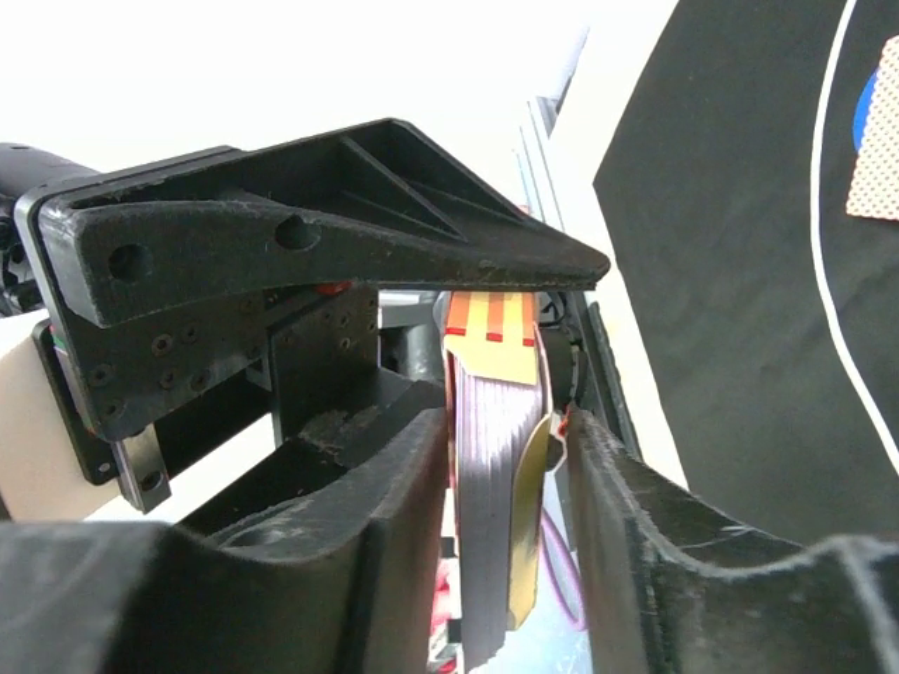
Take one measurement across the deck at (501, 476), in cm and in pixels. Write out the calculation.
Real span ≈ 2.0 cm
Opposite edges: (451, 480), (542, 474)
Apparent span = √((542 - 451)² + (480 - 474)²) = 91 px
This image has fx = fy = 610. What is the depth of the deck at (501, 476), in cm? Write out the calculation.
Depth = focal length × real span / apparent span = 610 × 2.0 / 91 = 13.4 cm
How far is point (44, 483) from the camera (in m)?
0.141
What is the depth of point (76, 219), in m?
0.109
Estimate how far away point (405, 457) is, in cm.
10.7
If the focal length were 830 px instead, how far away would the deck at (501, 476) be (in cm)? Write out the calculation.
Depth = focal length × real span / apparent span = 830 × 2.0 / 91 = 18.2 cm
